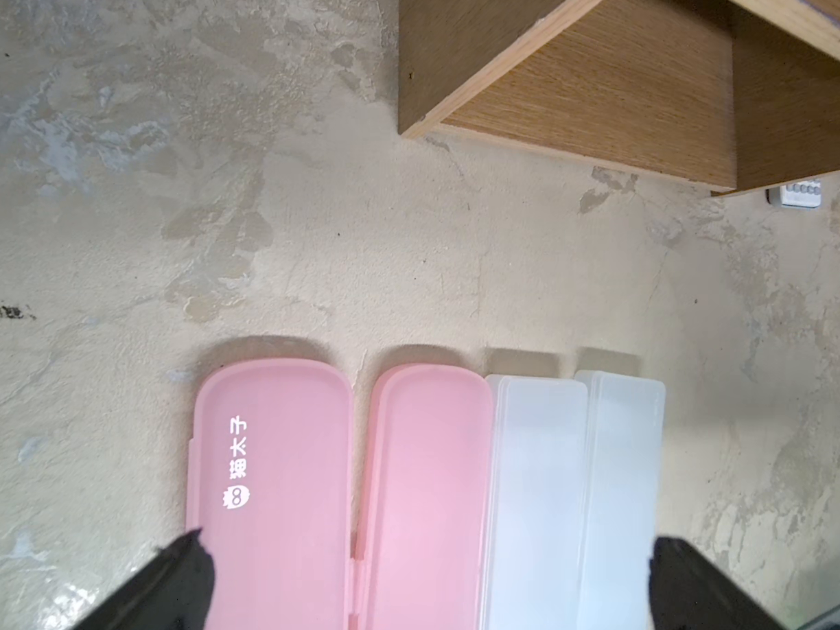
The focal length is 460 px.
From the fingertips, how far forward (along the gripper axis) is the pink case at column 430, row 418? 144 millimeters
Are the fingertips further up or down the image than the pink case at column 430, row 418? down
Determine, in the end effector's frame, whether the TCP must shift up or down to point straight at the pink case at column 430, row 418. down
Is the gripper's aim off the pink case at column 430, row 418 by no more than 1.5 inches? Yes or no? no
